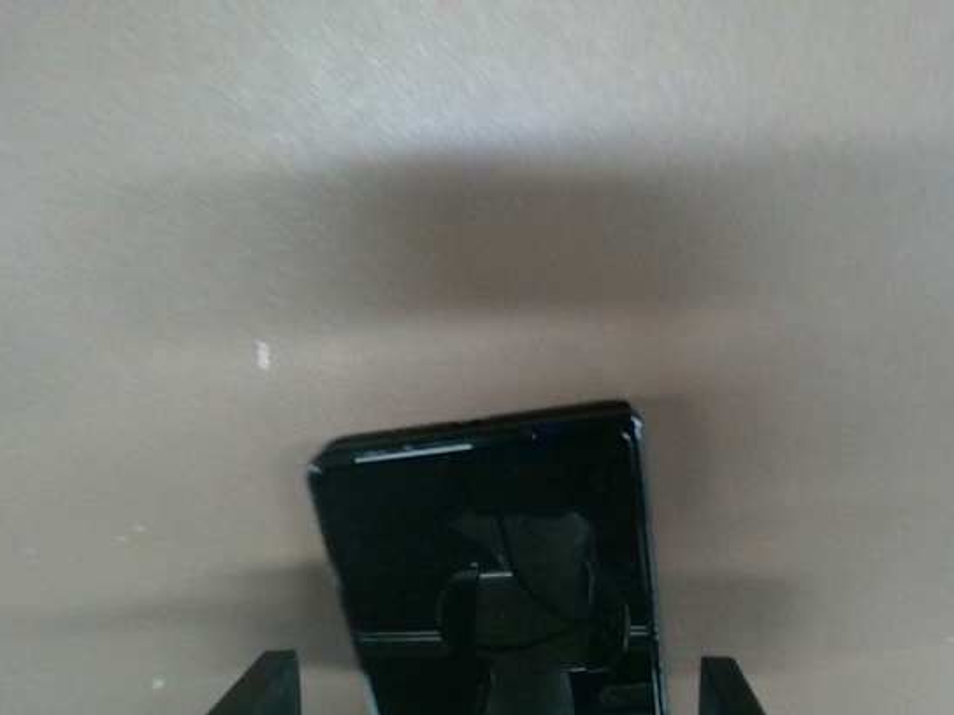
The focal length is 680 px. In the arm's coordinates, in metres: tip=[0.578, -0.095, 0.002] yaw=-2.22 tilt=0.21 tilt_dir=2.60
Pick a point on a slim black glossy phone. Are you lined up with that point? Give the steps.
Slim black glossy phone: at (494, 633)
Going straight down, the gripper lands at: (506, 671)
Error right in the image ≈ -0.002 m
Error up in the image ≈ 0.013 m
Image right, in the arm's axes = (cos(yaw), sin(yaw)) = (cos(-2.22), sin(-2.22)) = (-0.605, -0.797)
Image up, in the arm's axes = (-sin(yaw), cos(yaw)) = (0.797, -0.605)
Move = error right * image right + error up * image up = -0.002 * (-0.605, -0.797) + 0.013 * (0.797, -0.605) = (0.012, -0.006) m
Goal = tip + move = (0.578, -0.095) + (0.012, -0.006) = (0.590, -0.101) m
Length of the move = sqrt(0.012^2 + (-0.006)^2) = 0.013 m
Lined up (within 0.02 m)? 0.013 < 0.02, so yes
